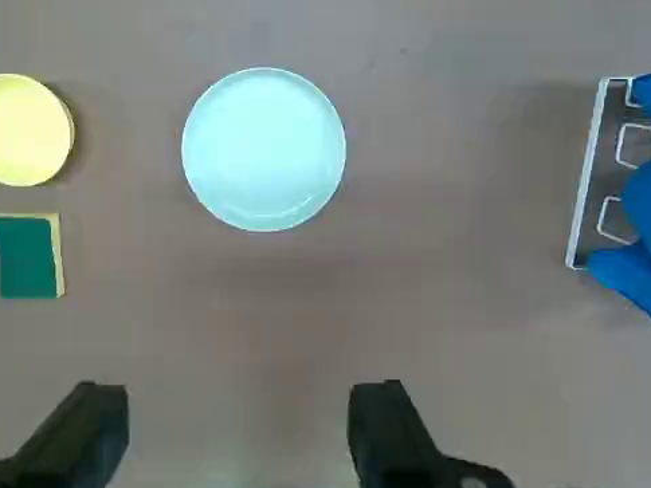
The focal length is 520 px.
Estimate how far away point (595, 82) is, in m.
0.582
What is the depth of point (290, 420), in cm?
69.3
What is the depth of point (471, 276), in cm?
64.2
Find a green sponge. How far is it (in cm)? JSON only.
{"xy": [27, 237], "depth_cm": 62.0}
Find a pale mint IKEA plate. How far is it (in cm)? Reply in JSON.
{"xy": [263, 137], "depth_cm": 59.5}
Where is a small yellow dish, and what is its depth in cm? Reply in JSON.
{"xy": [16, 126], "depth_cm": 58.9}
